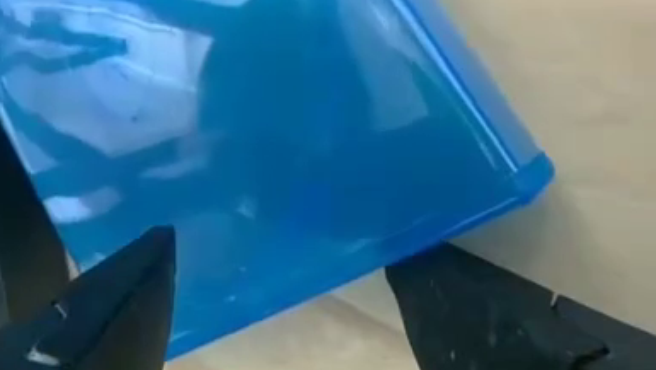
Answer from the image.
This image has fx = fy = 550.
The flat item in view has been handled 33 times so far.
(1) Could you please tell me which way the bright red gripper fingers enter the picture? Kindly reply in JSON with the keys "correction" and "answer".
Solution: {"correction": "The gripper fingers are black, not bright red.", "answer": "They come in from the lower left and lower right."}
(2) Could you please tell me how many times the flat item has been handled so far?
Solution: The flat item has been handled 33 times so far.
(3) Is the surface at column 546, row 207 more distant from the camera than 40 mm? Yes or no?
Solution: Yes
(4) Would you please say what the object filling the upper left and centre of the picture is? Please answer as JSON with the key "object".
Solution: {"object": "a glossy blue plastic case"}
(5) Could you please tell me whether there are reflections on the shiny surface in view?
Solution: Yes, there are pale reflections on the shiny surface.
